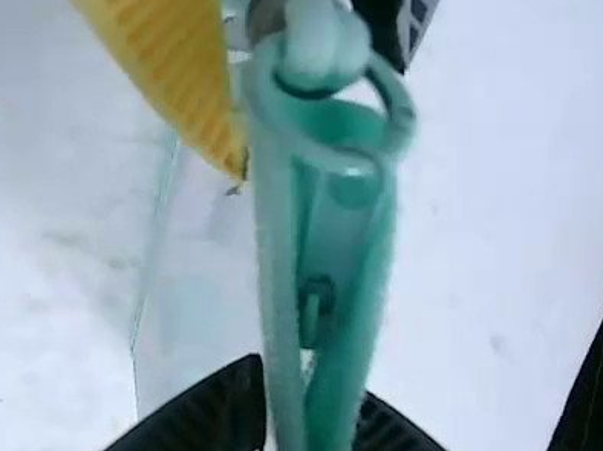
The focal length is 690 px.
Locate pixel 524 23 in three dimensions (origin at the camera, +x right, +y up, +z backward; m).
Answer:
(0.126, 0.114, -0.398)

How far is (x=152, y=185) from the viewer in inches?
11.65

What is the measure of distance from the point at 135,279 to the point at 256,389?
0.19 metres

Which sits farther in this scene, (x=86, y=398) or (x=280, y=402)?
(x=86, y=398)

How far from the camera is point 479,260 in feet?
1.40

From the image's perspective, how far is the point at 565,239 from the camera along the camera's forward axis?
1.529ft

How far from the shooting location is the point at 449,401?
445mm

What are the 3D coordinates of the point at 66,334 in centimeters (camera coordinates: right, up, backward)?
(-9.9, -4.6, -29.1)

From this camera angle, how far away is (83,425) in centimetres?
30.6

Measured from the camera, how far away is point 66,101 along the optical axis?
0.880ft

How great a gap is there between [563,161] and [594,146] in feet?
0.10

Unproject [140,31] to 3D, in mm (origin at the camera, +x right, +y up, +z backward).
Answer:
(-27, 33, -120)

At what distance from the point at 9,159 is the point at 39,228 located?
0.094ft

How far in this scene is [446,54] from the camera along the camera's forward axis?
0.37 meters

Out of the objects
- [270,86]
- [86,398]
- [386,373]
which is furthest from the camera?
[386,373]

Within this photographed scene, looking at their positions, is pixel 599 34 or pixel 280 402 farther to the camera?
pixel 599 34

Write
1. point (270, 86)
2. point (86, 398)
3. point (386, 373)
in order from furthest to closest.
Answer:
1. point (386, 373)
2. point (86, 398)
3. point (270, 86)

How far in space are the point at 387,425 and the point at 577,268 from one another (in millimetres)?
407

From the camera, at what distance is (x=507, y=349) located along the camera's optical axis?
463 mm

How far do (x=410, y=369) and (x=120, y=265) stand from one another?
0.20 meters

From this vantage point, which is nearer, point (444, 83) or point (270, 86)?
point (270, 86)

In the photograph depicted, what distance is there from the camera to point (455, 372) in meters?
0.44
